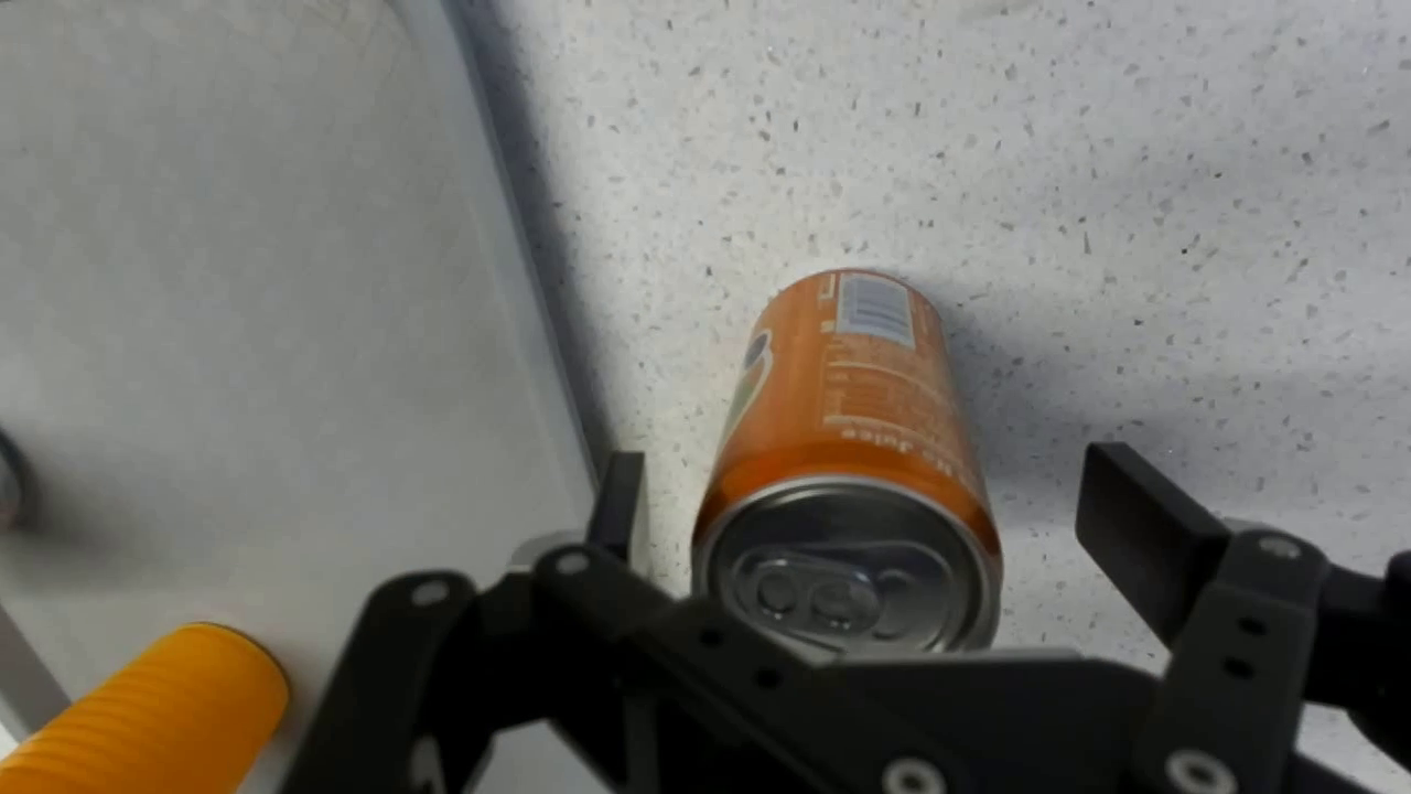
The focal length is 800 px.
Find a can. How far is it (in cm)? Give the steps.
Position in the image: (844, 542)
Opposite edges: (715, 462), (977, 462)
Size in the image = 977 - 715 = 262 px
Physical size ~ 4.8 cm
Distance from the camera = focal length * physical size / size in the image = 800 * 4.8 / 262 = 14.7 cm
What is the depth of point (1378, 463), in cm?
22.2
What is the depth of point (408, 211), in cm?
23.1
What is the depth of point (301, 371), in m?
0.262
